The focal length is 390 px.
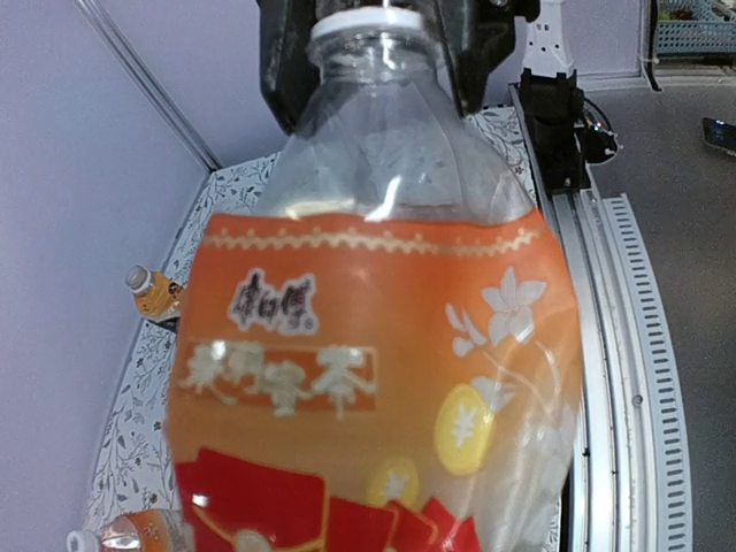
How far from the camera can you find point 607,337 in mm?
373

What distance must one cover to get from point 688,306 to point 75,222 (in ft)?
3.08

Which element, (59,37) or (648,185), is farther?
(59,37)

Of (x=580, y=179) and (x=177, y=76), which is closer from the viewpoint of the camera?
(x=580, y=179)

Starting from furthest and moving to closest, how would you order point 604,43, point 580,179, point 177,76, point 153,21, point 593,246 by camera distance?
point 177,76 > point 153,21 > point 604,43 > point 580,179 > point 593,246

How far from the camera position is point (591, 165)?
50.9cm

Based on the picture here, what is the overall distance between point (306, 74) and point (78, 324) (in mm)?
712

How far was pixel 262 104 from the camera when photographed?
31.27 inches

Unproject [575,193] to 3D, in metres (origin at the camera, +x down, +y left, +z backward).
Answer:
(-0.109, -0.297, -0.492)

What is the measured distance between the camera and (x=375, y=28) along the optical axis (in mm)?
67

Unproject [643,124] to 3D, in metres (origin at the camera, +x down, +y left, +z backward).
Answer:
(-0.246, -0.469, -0.514)

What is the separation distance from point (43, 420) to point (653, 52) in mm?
1265

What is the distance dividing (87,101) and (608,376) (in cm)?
95.6

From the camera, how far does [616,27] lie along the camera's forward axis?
51.8cm

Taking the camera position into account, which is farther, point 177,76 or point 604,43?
point 177,76

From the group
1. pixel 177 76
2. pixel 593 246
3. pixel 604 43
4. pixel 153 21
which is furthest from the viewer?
pixel 177 76

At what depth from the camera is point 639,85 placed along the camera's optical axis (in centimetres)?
56.5

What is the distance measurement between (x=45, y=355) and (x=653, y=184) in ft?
3.23

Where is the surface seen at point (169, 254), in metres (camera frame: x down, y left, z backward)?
(-0.035, 0.417, -0.771)

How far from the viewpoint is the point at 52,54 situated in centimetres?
50.0

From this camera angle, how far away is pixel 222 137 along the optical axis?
34.78 inches

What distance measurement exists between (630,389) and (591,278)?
0.14 meters

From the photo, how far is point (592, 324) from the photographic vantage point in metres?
0.39
